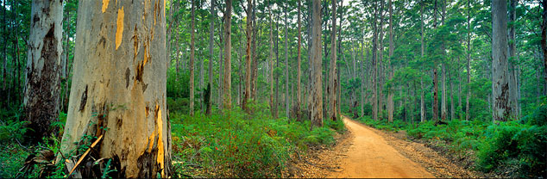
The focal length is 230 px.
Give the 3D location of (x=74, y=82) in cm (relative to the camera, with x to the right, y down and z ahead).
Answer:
(-207, -8, 237)

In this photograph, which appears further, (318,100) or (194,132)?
(318,100)

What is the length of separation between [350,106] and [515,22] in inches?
1011

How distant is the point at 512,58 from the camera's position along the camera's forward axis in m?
13.6

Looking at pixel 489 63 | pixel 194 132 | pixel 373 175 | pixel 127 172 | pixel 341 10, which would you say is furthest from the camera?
pixel 489 63

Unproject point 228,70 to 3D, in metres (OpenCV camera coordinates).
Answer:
(-2.39, -0.98, 12.00)

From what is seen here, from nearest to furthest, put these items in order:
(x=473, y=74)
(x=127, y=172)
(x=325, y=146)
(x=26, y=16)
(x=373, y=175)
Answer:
(x=127, y=172) → (x=373, y=175) → (x=325, y=146) → (x=26, y=16) → (x=473, y=74)

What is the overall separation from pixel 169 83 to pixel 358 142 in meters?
10.2

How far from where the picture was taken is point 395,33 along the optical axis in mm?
32906

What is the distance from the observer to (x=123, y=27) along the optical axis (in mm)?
2373

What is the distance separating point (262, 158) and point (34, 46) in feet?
18.9

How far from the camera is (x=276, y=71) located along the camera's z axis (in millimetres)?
25578

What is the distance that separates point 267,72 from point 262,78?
1447 cm

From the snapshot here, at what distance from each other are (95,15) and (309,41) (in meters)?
23.0

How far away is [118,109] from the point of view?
230cm

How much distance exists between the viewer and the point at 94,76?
2.30 m

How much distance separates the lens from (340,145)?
29.0ft

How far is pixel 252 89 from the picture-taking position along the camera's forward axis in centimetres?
1502

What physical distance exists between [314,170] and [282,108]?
31.9 m

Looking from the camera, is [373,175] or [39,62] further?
[39,62]

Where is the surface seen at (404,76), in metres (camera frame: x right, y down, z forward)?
(11.57, -1.18, 20.17)

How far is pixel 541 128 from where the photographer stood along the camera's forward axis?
157 inches

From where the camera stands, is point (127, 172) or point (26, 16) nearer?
point (127, 172)
